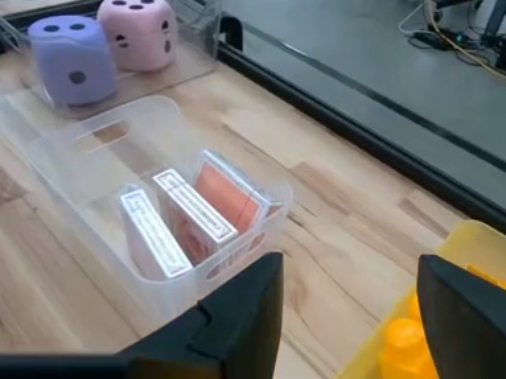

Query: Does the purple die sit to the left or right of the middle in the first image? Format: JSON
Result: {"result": "left"}
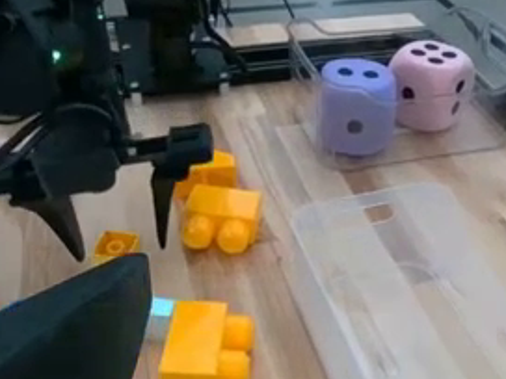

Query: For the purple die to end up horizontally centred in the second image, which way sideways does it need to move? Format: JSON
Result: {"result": "left"}
